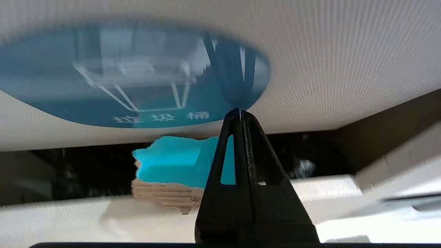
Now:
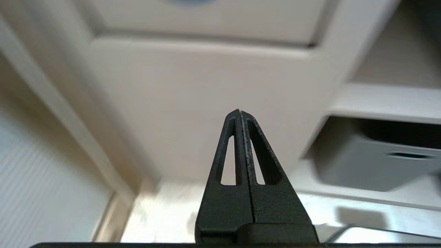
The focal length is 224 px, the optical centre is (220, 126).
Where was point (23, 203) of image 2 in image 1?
out of view
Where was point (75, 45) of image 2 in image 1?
out of view
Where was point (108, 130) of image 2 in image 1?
out of view
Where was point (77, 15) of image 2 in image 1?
out of view
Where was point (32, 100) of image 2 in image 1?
out of view
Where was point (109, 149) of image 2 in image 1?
out of view
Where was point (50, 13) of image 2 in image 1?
out of view
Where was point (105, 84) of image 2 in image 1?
out of view
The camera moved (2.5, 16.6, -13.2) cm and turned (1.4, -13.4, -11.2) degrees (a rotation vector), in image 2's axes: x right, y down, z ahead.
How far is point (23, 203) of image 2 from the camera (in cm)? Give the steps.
In image 1: out of view, so can't triangulate
Depth ≈ 38.7 cm
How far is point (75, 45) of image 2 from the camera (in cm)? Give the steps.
In image 1: out of view, so can't triangulate
Depth ≈ 31.6 cm
